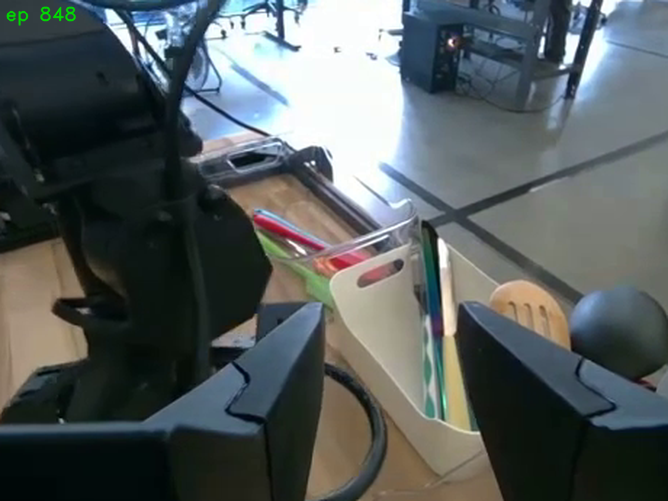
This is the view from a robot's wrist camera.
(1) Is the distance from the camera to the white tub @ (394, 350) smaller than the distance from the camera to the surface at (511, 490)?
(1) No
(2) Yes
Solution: (1)
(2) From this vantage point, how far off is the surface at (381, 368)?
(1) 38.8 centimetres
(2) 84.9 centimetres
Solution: (1)
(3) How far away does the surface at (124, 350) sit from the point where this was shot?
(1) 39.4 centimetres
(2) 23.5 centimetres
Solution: (2)
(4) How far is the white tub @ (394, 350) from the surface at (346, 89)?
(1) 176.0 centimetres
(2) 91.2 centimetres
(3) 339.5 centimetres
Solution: (3)
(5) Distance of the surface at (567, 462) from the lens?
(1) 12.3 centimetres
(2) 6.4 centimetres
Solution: (2)
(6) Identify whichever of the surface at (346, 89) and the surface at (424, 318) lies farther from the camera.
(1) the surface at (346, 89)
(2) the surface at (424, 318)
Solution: (1)
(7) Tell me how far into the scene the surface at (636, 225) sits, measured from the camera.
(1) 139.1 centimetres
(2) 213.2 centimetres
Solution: (2)
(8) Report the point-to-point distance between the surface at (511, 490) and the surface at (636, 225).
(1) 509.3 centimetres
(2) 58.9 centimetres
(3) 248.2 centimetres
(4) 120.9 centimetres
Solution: (3)
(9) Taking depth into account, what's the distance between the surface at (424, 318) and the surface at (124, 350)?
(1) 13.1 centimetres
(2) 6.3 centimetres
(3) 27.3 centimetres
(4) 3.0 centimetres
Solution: (3)
